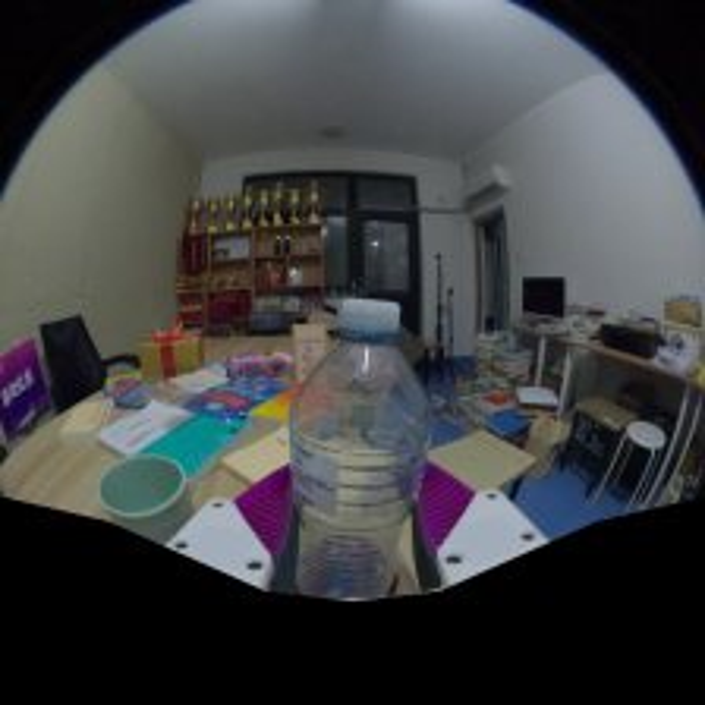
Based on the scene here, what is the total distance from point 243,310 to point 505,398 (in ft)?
9.252

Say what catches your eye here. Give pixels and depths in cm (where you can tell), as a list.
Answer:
- monitor (542, 300): 208.6 cm
- stool (643, 432)
- clear plastic water bottle (357, 451)
- green bowl (143, 489)
- long table (80, 457)

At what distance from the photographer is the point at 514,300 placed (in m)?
2.652

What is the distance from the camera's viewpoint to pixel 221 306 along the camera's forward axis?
2.968m

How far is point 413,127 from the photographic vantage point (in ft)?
7.954

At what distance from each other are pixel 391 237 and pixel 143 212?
301.9 cm

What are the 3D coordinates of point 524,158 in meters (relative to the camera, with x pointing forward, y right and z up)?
(1.875, 1.779, 2.012)

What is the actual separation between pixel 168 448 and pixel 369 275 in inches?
132.34

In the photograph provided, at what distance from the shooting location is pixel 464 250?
353.6cm

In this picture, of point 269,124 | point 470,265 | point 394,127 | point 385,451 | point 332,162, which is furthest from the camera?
point 470,265

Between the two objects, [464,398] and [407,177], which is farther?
[407,177]

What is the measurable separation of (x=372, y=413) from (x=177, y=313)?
3.549 m

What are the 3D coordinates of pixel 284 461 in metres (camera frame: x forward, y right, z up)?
(0.322, -0.088, -0.139)

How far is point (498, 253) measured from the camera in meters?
3.207

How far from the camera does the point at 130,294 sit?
182.3 cm

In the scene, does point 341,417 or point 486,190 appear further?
point 486,190

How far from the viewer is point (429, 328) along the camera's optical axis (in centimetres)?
365.2

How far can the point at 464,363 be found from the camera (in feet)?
11.839
